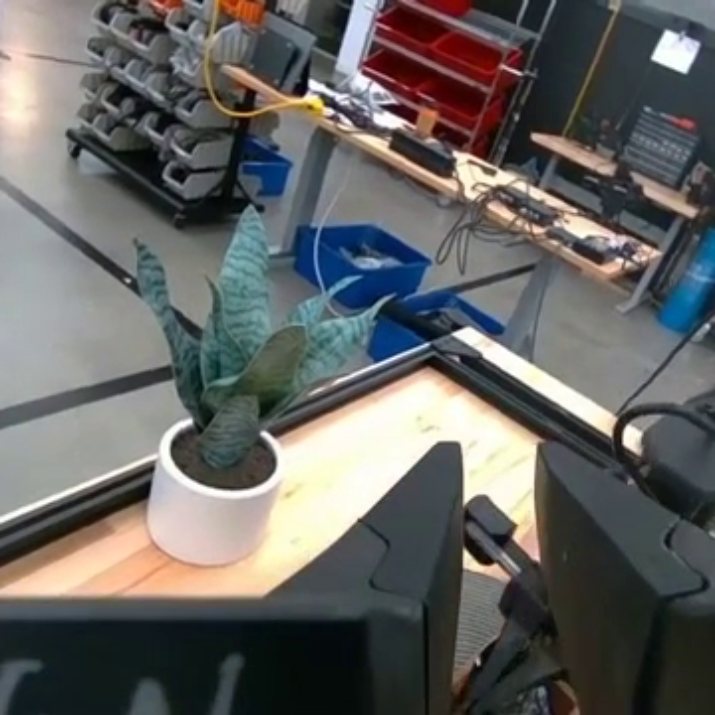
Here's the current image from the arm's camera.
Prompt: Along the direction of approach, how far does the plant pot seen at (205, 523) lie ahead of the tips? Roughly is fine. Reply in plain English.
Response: The remaining forward travel before the fingers are even with the plant pot is 12in.

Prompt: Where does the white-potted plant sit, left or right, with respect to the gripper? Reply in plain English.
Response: The lateral correction needed for the white-potted plant is to the left.

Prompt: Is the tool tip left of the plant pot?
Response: no

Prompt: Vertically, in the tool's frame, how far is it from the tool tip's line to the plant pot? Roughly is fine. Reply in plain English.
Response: The up/down offset of the plant pot from the tool axis, in the gripper's own frame, is 8in down.

